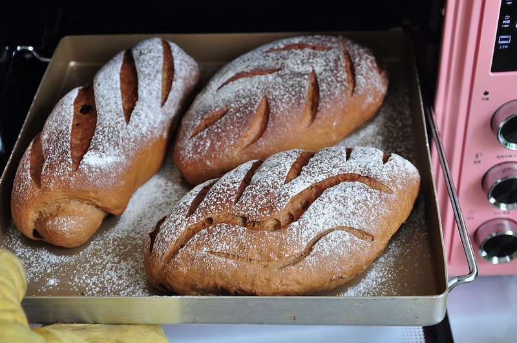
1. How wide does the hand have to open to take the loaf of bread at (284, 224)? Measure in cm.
12.0 cm.
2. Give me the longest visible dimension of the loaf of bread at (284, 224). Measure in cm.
24.8 cm.
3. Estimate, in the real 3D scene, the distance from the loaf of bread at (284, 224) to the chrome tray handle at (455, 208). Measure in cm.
14.6 cm.
